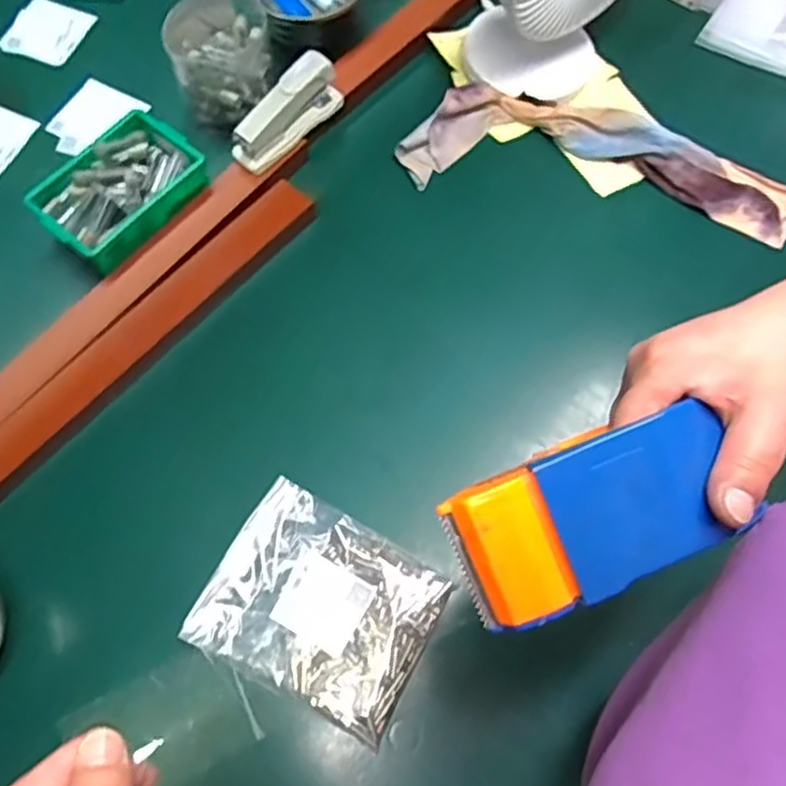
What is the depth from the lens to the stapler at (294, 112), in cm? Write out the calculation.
Edges: (236, 161), (333, 65)
Real span parallel to the image plane: about 12.9 cm
Apparent span = sqrt((333 - 236)^2 + (161 - 65)^2) = 136 px
Focal length: about 680 px
Distance from the camera = focal length * real span / apparent span = 680 * 12.9 / 136 = 64.5 cm
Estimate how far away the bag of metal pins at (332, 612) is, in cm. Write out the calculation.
Edges: (224, 552), (419, 662)
Real span parallel to the image plane: about 17.2 cm
Apparent span = sqrt((419 - 224)^2 + (662 - 552)^2) = 224 px
Distance from the camera = focal length * real span / apparent span = 680 * 17.2 / 224 = 52.2 cm
